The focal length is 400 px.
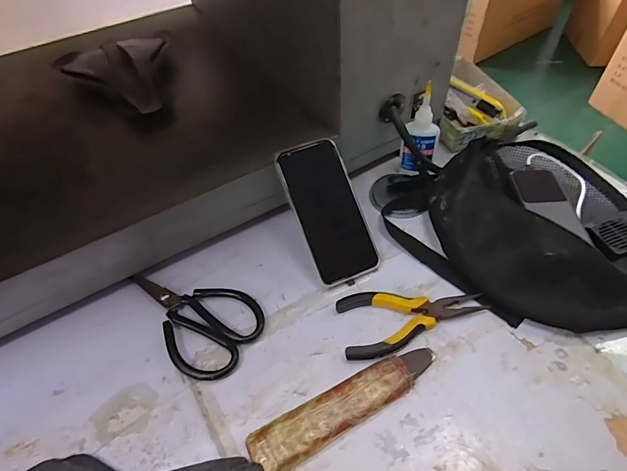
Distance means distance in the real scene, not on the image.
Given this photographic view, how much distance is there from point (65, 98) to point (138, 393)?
1.418 ft

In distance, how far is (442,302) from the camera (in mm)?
419

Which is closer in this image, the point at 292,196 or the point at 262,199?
the point at 292,196

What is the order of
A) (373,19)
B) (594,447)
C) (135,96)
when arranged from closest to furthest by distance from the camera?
(594,447), (373,19), (135,96)

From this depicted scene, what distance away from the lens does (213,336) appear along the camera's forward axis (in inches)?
16.33

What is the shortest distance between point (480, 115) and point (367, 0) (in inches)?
11.52

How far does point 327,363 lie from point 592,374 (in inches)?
10.02

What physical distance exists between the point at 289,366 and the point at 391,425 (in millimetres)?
110

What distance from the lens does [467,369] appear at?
38.5 centimetres

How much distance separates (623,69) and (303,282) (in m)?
2.06

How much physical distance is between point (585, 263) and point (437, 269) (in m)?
0.15

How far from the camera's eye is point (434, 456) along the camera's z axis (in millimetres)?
339

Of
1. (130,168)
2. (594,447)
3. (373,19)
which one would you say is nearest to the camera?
(594,447)

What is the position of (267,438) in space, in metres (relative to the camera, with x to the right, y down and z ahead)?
(-0.040, 0.175, 0.343)

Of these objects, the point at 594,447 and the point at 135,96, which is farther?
the point at 135,96

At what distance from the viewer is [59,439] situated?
0.37 metres

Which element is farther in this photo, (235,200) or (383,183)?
(383,183)

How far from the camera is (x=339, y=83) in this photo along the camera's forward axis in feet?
1.44

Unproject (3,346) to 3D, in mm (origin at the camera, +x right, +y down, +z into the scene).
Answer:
(-334, 120, 433)

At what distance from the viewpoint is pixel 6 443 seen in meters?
0.38

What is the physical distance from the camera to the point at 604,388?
0.37 metres

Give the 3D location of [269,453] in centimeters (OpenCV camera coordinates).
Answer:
(-3.7, 18.4, 33.5)

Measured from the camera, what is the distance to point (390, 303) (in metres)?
0.42
